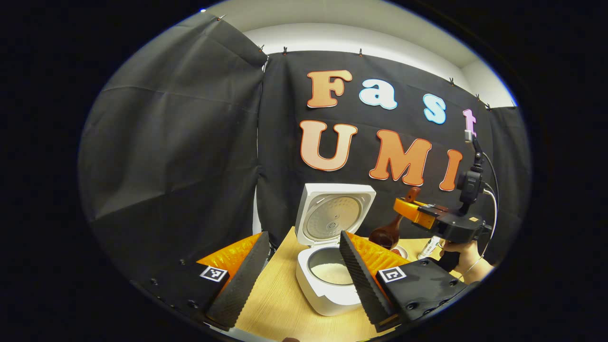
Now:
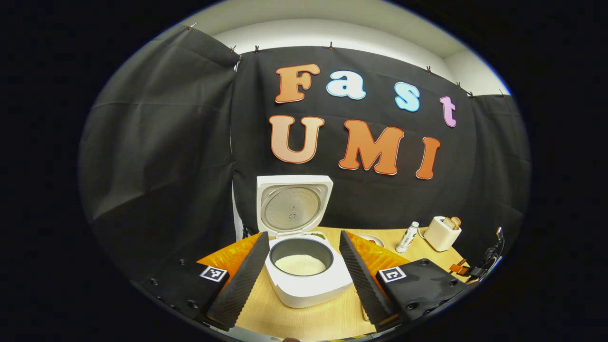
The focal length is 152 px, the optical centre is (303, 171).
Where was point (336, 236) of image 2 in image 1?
hidden
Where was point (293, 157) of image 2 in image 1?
[323, 165]
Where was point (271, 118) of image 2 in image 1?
[302, 123]
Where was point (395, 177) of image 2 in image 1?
[421, 189]
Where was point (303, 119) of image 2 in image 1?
[336, 126]
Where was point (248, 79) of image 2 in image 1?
[277, 81]
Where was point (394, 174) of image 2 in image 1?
[420, 185]
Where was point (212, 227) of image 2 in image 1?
[230, 232]
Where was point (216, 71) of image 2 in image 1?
[245, 69]
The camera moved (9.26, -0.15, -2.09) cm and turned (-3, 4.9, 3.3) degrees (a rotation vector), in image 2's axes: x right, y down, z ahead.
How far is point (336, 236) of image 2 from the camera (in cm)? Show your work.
In image 1: hidden, so can't triangulate
Estimated depth ≈ 73.7 cm
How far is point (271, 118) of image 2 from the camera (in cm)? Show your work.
In image 1: (302, 123)
Lens distortion: too large to triangulate
Estimated depth ≈ 78.8 cm
